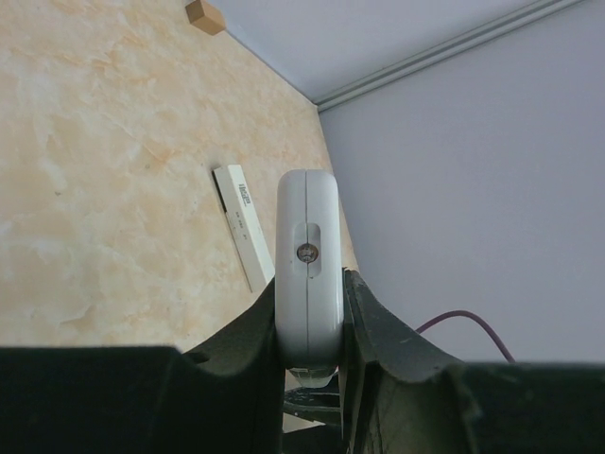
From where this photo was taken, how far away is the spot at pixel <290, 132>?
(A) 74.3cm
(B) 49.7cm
(A)
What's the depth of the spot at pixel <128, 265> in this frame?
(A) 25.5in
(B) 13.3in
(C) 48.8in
(B)
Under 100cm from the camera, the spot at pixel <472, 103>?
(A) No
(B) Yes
(B)
